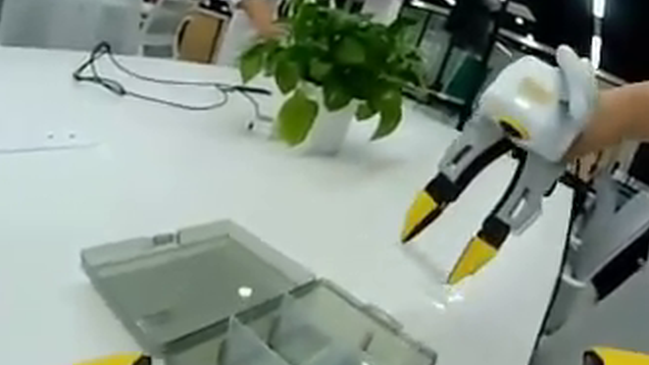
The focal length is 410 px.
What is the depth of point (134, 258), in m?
0.281
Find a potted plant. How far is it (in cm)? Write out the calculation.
Position in the image: (340, 65)
Edges: (265, 41), (401, 112)
Size in pixels = √((401 - 265)² + (112 - 41)²) = 153 px
Actual size ≈ 28.7 cm
Depth = focal length · actual size / size in pixels = 410 · 28.7 / 153 = 76.9 cm
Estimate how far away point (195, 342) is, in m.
0.224
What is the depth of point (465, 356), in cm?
36.5
